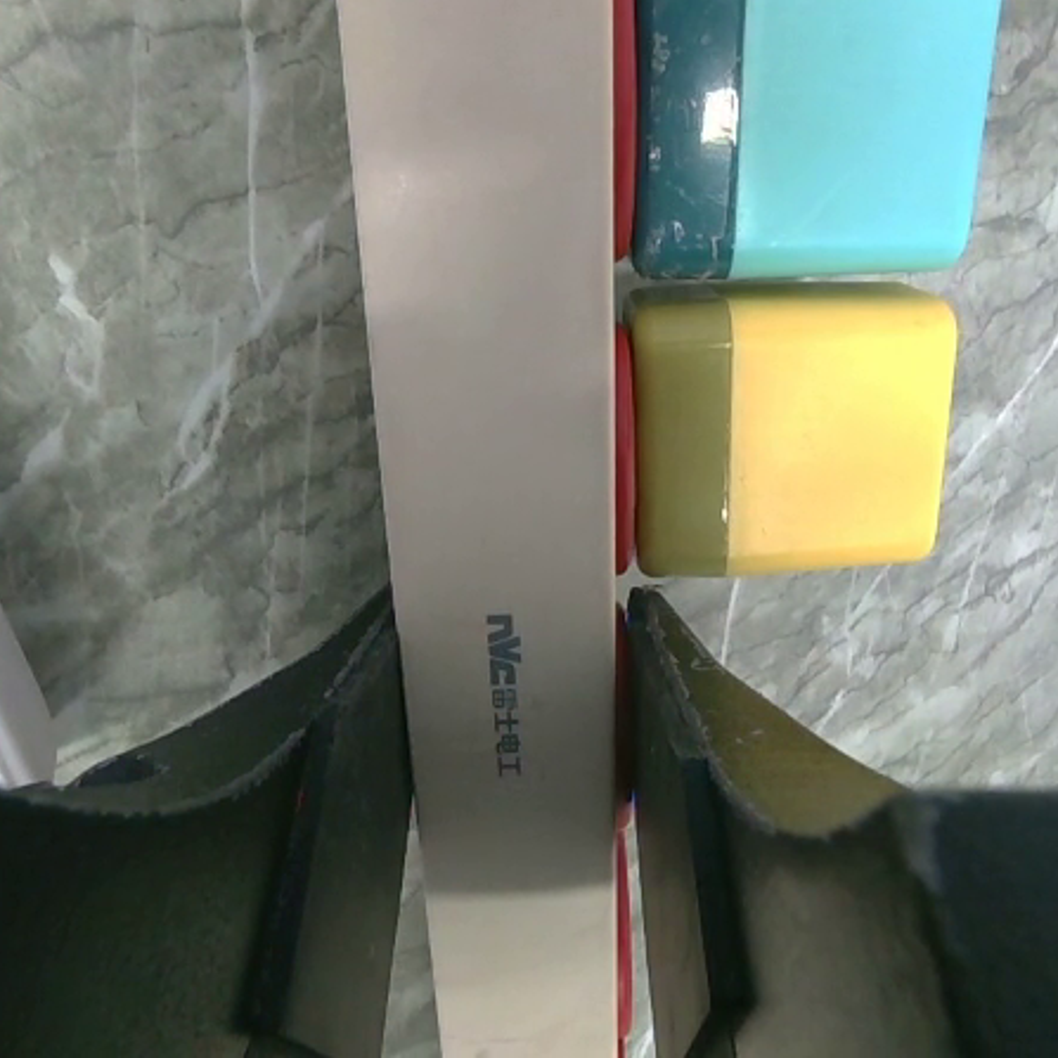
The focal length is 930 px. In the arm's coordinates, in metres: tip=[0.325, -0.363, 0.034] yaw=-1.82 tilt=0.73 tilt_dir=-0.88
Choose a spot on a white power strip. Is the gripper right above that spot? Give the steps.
White power strip: at (472, 22)
Where the gripper would land: (530, 606)
Offset right in the picture ≈ -0.019 m
Offset up in the picture ≈ 0.080 m
Picture right, in the arm's axes = (cos(yaw), sin(yaw)) = (cos(-1.82), sin(-1.82)) = (-0.247, -0.969)
Picture up, in the arm's axes = (-sin(yaw), cos(yaw)) = (0.969, -0.247)
Move = offset right × picture right + offset up × picture up = -0.019 × (-0.247, -0.969) + 0.080 × (0.969, -0.247) = (0.082, -0.001) m
New position = tip + move = (0.325, -0.363) + (0.082, -0.001) = (0.407, -0.364) m
Length of the move = √(0.082² + (-0.001)²) = 0.082 m
Lined up (within 0.02 m)? 0.082 ≥ 0.02, so no
